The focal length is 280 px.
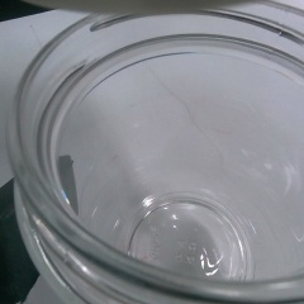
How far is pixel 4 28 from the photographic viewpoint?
0.361 meters

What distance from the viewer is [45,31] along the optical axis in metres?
0.355

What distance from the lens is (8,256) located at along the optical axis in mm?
61

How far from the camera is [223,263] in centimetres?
15.8

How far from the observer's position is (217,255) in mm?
161
